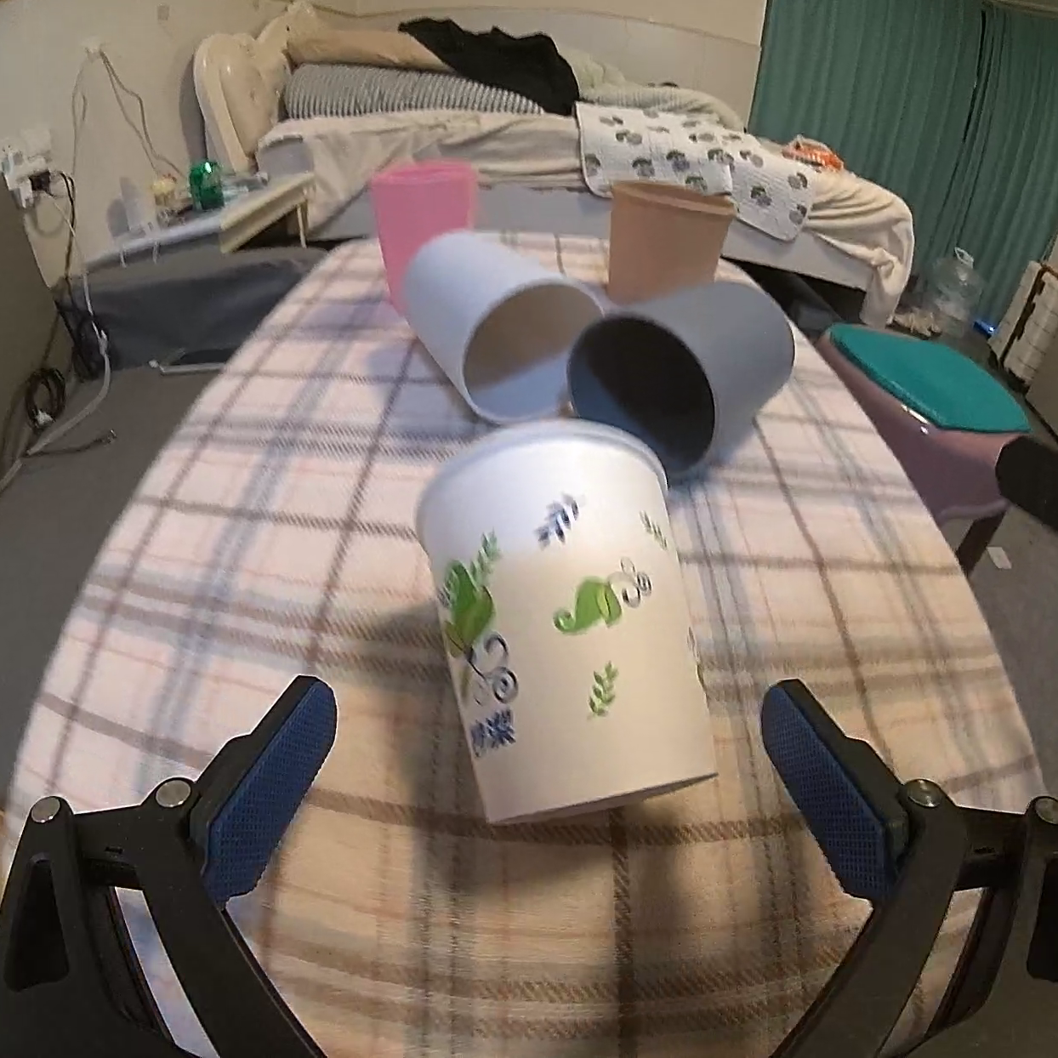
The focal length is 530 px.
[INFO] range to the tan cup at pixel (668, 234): 11.3 in
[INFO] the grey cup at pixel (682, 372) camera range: 9.7 in
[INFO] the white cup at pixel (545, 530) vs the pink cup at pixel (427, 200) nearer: The white cup
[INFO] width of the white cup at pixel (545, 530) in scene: 2.1 in
